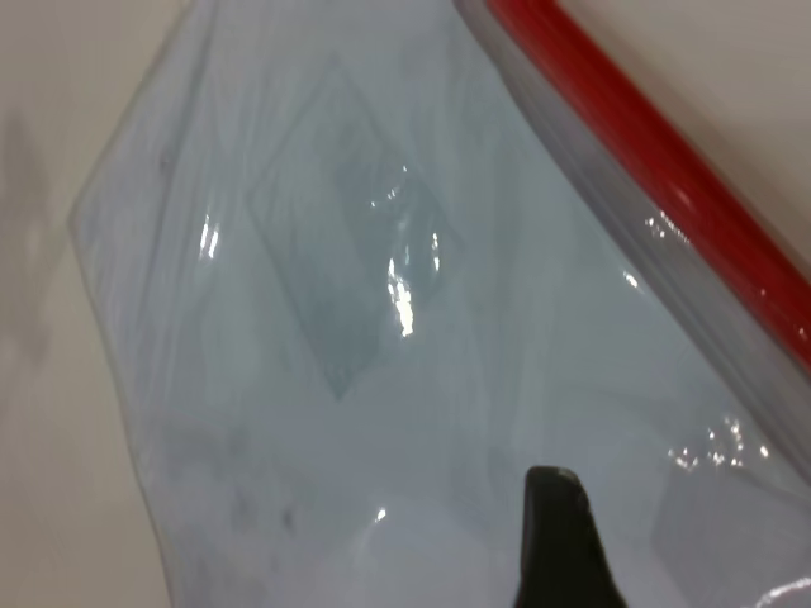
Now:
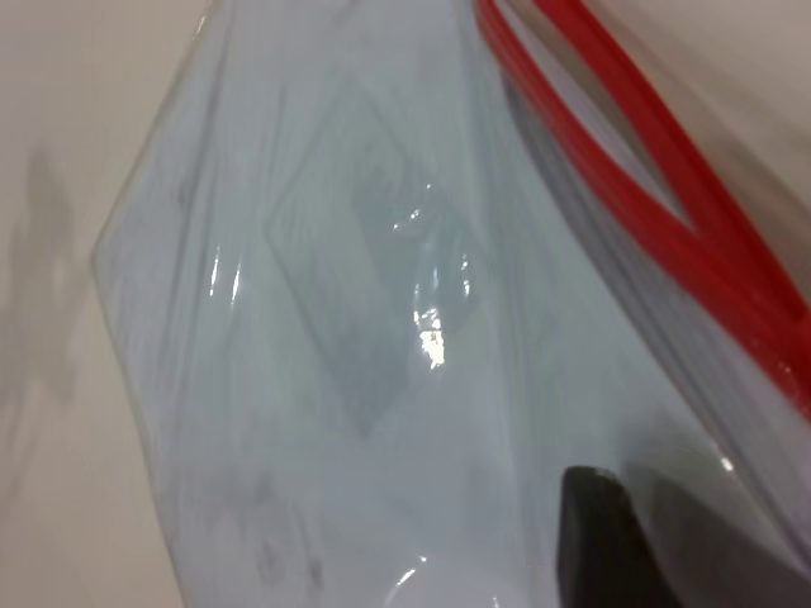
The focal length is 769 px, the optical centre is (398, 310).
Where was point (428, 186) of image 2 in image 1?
[405, 169]
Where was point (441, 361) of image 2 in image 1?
[410, 331]
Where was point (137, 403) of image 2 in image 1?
[115, 361]
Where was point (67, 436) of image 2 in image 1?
[42, 391]
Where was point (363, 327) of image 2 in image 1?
[338, 295]
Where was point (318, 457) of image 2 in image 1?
[293, 414]
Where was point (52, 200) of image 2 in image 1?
[29, 161]
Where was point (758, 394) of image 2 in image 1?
[681, 362]
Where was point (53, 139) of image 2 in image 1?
[31, 100]
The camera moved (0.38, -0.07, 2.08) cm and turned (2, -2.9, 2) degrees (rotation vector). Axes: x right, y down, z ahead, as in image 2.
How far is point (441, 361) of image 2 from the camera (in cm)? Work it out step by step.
Match in image 1: (410, 331)
Lens distortion: small
With the camera's turn undone = (410, 331) rotated by (-2, 2.9, -2) degrees = (450, 357)
Parallax in x = 450 - 441 = 9 px, too small to triangulate
Depth by eye ≈ 20.8 cm
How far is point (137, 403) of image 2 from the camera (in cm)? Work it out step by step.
Match in image 1: (115, 361)
Lens distortion: small
With the camera's turn undone = (115, 361) rotated by (-2, 2.9, -2) degrees = (160, 396)
Parallax in x = 160 - 137 = 23 px
Pixels from centre = 160 - 398 = -238 px
Depth = (focal length · move right - pixels from centre · move ahead) / parallax = (769 · 0.38 - (-238) · 2.08) / 23 = (292.22 - (-495.04)) / 23 = 787.26 / 23 = 34.2 cm
